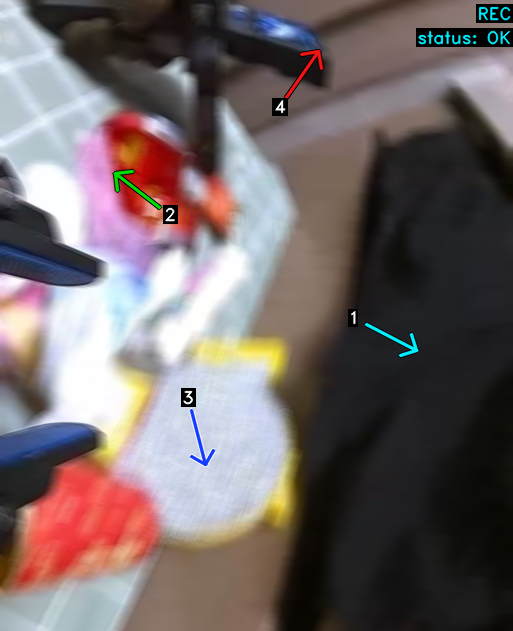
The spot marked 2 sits 0.230 metres from the camera.
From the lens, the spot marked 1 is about 0.225 metres away.
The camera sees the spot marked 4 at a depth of 0.264 metres.
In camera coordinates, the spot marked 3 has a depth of 0.223 metres.
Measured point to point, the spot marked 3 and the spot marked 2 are 0.174 metres apart.
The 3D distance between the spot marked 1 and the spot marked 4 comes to 0.215 metres.
